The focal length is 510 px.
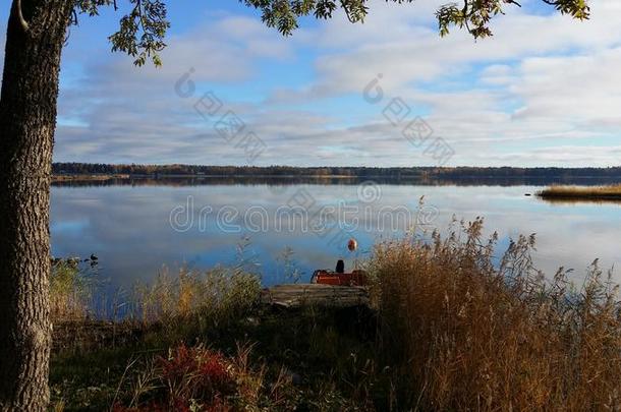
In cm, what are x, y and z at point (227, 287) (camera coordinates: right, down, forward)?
(-137, 134, 847)

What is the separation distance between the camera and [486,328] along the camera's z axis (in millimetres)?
5207

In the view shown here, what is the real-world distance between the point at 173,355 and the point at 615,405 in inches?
158

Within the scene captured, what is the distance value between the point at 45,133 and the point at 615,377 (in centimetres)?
517

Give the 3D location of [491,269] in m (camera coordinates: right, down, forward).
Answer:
(2.18, 0.76, 6.21)

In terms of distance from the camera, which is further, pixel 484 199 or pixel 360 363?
pixel 484 199

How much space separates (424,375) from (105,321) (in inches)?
214

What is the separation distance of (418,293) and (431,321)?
604mm

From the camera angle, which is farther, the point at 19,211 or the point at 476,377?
the point at 476,377

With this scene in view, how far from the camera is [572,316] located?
536 cm

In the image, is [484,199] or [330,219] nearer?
[330,219]

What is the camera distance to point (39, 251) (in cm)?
375

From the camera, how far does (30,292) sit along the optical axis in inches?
146

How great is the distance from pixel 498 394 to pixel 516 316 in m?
1.12

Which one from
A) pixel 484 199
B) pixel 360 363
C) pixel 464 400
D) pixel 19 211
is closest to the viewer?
pixel 19 211

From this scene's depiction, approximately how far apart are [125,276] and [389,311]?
1245 cm

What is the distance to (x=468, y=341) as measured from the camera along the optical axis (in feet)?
14.6

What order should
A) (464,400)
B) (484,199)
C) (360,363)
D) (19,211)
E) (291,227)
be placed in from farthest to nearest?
1. (484,199)
2. (291,227)
3. (360,363)
4. (464,400)
5. (19,211)

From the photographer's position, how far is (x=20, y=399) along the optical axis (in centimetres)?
372

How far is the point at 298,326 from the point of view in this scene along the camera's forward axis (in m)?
6.46

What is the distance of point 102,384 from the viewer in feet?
15.4

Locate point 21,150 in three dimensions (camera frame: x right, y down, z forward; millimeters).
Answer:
(-2036, -395, 3629)

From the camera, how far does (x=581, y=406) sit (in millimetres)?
4312
